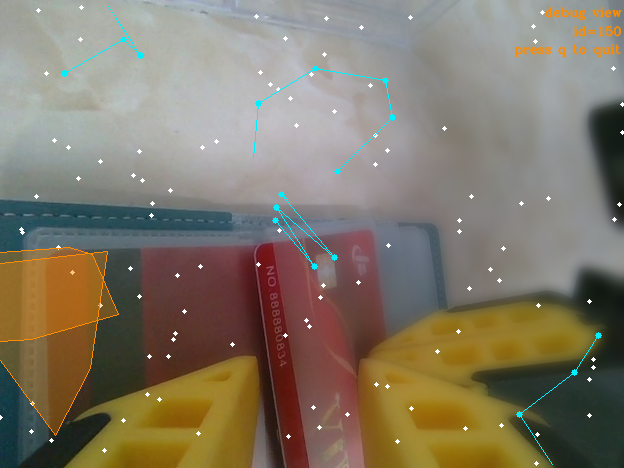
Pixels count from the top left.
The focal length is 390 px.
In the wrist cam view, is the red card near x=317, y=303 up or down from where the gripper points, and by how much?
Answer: Viewed through the wrist-mounted camera, the red card near x=317, y=303 is displaced vertically from the gripper's boresight by 5 mm up.
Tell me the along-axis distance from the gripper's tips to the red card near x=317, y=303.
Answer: Along the gripper's pointing direction, the red card near x=317, y=303 lies ahead of the fingertips by 24 mm.
